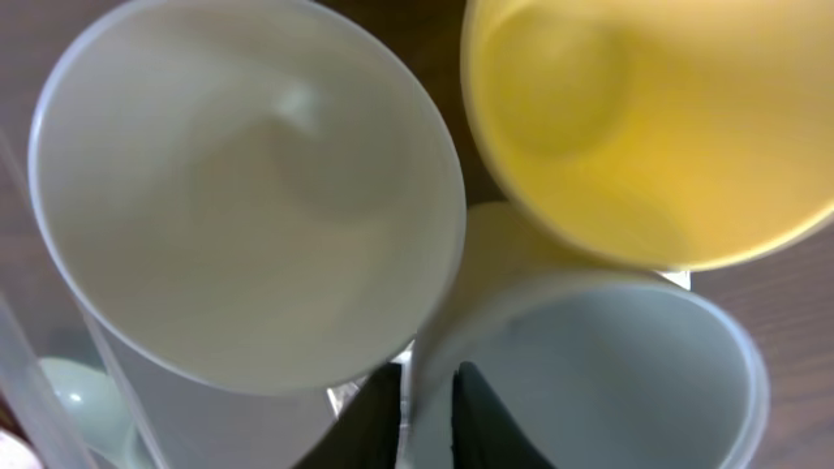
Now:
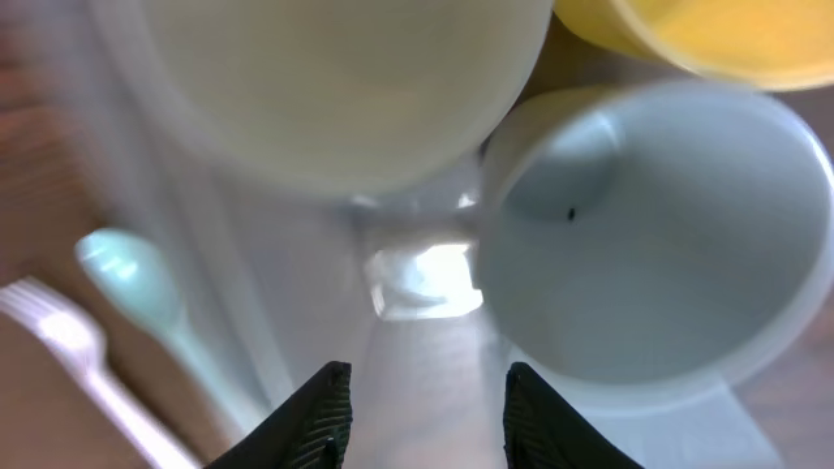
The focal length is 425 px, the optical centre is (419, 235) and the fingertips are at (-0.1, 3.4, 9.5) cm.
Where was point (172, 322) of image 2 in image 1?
[120, 444]
